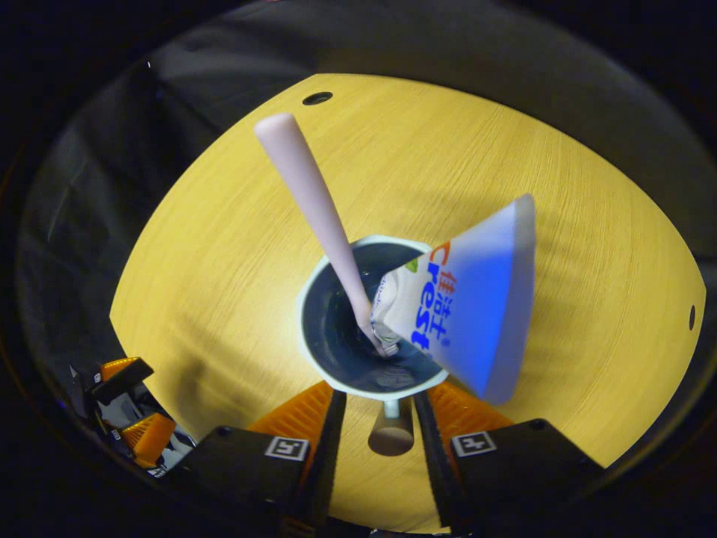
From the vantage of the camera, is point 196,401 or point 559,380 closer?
point 559,380

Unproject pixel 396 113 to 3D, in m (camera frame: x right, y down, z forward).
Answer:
(0.055, -0.292, 0.316)

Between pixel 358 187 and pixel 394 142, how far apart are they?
0.103m

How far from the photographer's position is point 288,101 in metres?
0.386

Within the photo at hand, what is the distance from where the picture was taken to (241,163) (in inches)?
13.70

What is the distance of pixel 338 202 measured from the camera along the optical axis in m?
0.286

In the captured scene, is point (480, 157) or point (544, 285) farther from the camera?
point (480, 157)

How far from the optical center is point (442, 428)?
0.237ft

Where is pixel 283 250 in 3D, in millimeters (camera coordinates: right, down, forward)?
(-92, -25, 283)

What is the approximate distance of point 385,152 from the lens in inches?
11.64

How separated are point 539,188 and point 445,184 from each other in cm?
13.8

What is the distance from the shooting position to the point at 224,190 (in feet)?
1.109

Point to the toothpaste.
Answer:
(475, 299)

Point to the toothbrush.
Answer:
(311,194)

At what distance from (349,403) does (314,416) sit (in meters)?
0.160

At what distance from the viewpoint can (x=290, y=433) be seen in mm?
71

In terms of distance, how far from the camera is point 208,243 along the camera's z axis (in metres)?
0.313

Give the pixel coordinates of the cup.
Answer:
(340, 328)

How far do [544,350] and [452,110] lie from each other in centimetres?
42.9

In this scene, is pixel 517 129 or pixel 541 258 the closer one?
pixel 541 258
